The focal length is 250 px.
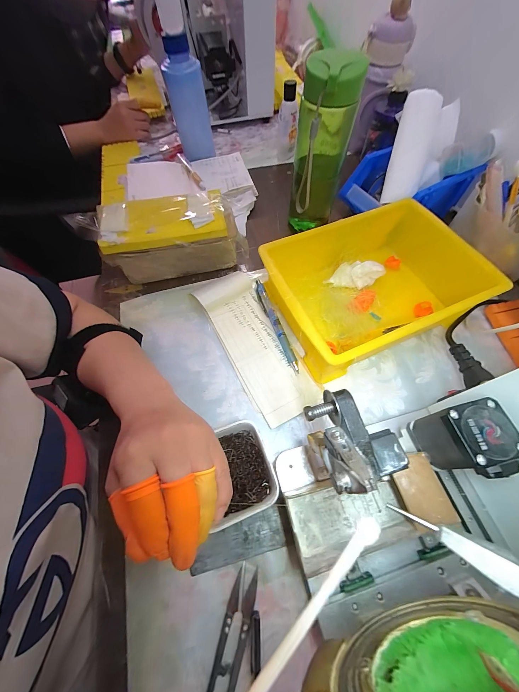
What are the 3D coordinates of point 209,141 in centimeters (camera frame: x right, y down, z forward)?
(-11.8, -47.8, 58.8)

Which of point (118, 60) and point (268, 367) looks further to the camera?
point (118, 60)

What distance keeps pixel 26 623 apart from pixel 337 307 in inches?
15.30

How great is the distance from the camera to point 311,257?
0.347 m

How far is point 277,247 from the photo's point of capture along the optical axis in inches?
12.48

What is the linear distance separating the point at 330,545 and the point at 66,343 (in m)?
0.318

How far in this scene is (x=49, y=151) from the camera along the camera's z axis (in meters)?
0.584

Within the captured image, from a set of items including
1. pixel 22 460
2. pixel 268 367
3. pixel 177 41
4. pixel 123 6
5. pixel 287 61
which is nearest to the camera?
pixel 22 460

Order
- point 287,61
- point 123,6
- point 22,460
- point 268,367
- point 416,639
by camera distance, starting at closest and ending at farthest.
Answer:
point 416,639 < point 22,460 < point 268,367 < point 287,61 < point 123,6

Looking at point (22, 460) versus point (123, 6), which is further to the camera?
point (123, 6)

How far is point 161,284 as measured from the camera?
0.381m

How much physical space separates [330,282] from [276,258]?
8.9 cm

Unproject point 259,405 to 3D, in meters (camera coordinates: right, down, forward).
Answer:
(0.000, 0.069, 0.292)

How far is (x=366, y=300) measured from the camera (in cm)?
33.8

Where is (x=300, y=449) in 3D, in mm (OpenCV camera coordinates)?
(42, 105, 254)

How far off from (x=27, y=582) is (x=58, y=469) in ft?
0.214

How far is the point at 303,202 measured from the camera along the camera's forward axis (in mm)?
371

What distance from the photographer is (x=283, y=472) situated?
9.59 inches

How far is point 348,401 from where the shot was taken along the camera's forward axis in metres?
0.160

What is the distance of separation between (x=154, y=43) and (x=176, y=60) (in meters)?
0.314

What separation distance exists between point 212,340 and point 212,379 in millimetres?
55

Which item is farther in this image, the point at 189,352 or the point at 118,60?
the point at 118,60

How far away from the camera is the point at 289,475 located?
0.796ft
